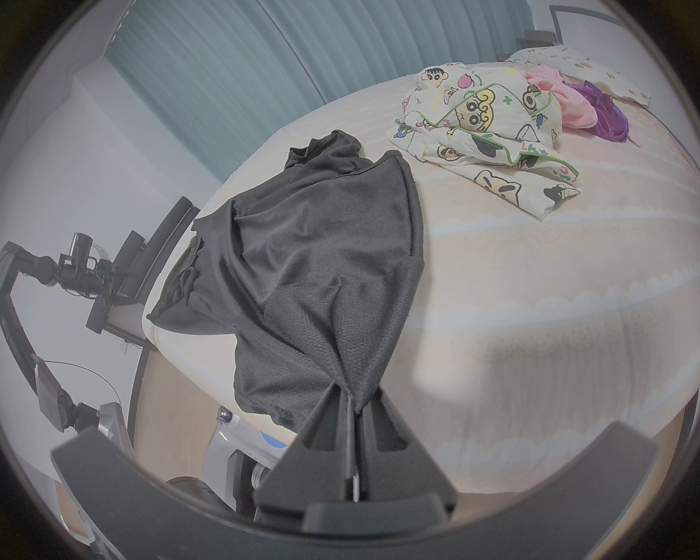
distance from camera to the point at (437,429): 0.080m.
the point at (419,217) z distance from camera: 0.136m.
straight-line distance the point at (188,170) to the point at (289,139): 2.011m.
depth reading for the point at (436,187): 0.166m.
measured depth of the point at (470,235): 0.127m.
